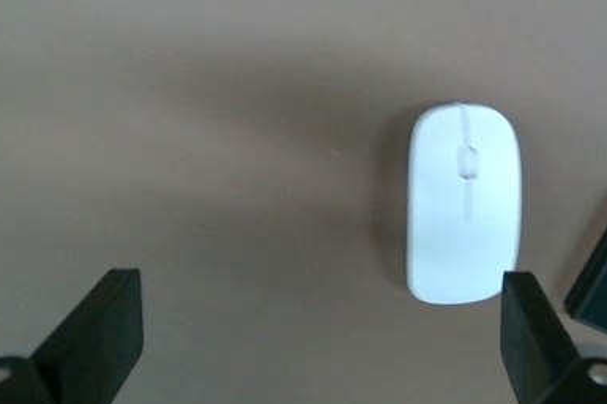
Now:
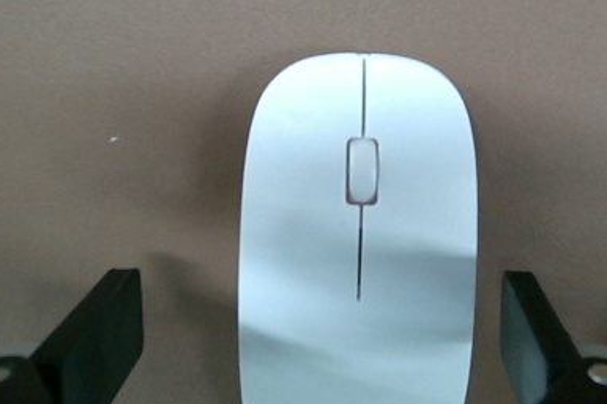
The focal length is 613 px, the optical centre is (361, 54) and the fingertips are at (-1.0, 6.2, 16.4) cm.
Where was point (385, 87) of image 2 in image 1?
[476, 122]
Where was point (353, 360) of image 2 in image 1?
[466, 250]
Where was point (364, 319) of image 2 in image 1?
[471, 230]
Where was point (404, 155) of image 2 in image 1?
[486, 155]
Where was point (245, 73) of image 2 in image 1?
[401, 113]
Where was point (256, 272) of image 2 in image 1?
[419, 210]
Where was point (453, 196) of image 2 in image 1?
[509, 174]
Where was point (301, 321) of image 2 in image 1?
[441, 232]
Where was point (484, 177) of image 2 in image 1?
[523, 165]
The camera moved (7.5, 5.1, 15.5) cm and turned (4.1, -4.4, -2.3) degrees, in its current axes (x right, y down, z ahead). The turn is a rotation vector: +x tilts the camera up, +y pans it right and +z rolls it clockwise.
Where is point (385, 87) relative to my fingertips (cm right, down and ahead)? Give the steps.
In image 1: (476, 122)
Lens distortion: small
Without the rotation = (476, 122) rotated by (-4.1, 4.4, 2.3) degrees = (523, 174)
Parallax in x = 523 − 385 = 138 px
Pixels from centre = 523 − 361 = 162 px
Depth = (focal length × move right − pixels from centre × move ahead) ÷ parallax = (613 × 7.5 − 162 × 15.5) ÷ 138 = (4597.5 − 2511) ÷ 138 = 2086.5 ÷ 138 = 15.1 cm
Right of the camera = (x − centre x) × depth ÷ focal length = (385 − 361) × 15.1 ÷ 613 = 0.6 cm
Down from the camera = (y − centre y) × depth ÷ focal length = (87 − 54) × 15.1 ÷ 613 = 0.8 cm
From the fingertips = (right, down, depth) − fingertips = (0.6, 0.8, 15.1) − (-1.0, 6.2, 16.4) = (1.6, -5.4, -1.3) cm
Would the fingertips close on that exact spot? no
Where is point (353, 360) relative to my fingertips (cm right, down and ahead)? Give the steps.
In image 1: (466, 250)
Lens distortion: small
Without the rotation = (466, 250) rotated by (-4.1, 4.4, 2.3) degrees = (509, 308)
Parallax in x = 509 − 353 = 156 px
Pixels from centre = 509 − 361 = 148 px
Depth = (focal length × move right − pixels from centre × move ahead) ÷ parallax = (613 × 7.5 − 148 × 15.5) ÷ 156 = (4597.5 − 2294) ÷ 156 = 2303.5 ÷ 156 = 14.8 cm
Right of the camera = (x − centre x) × depth ÷ focal length = (353 − 361) × 14.8 ÷ 613 = -0.2 cm
Down from the camera = (y − centre y) × depth ÷ focal length = (360 − 54) × 14.8 ÷ 613 = 7.4 cm
From the fingertips = (right, down, depth) − fingertips = (-0.2, 7.4, 14.8) − (-1.0, 6.2, 16.4) = (0.8, 1.2, -1.6) cm
Would the fingertips close on that exact spot? maybe
